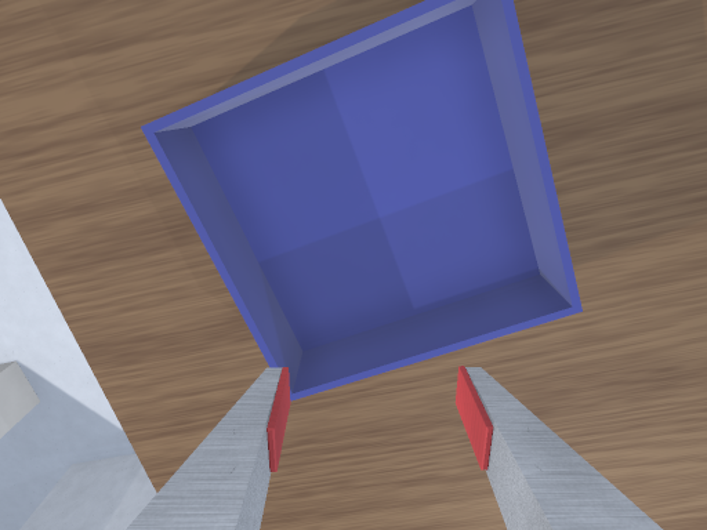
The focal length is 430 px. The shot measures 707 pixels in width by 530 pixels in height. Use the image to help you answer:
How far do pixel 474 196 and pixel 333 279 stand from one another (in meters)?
0.160

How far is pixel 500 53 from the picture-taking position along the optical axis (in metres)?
0.319

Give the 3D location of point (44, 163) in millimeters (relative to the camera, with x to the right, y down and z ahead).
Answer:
(-293, -96, 406)

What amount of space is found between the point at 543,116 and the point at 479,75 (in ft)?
0.226

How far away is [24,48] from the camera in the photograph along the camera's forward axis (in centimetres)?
37.0

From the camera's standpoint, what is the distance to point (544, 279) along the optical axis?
1.369 feet

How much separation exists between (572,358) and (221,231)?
0.389 m

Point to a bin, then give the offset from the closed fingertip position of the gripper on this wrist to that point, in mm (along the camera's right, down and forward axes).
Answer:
(379, 195), offset (17, -111, 243)

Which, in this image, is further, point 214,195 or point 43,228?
point 43,228

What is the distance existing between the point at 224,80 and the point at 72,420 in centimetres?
158.6

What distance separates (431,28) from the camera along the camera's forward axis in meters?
0.353

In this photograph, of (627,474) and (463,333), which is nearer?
(463,333)

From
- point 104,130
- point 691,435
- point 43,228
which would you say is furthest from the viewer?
point 691,435

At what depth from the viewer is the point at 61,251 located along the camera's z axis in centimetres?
43.8

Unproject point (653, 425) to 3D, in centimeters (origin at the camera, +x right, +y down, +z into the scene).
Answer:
(34.9, 18.7, 49.7)

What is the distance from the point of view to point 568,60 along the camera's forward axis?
14.24 inches

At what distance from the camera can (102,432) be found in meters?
1.514

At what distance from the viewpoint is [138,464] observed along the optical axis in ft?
4.863
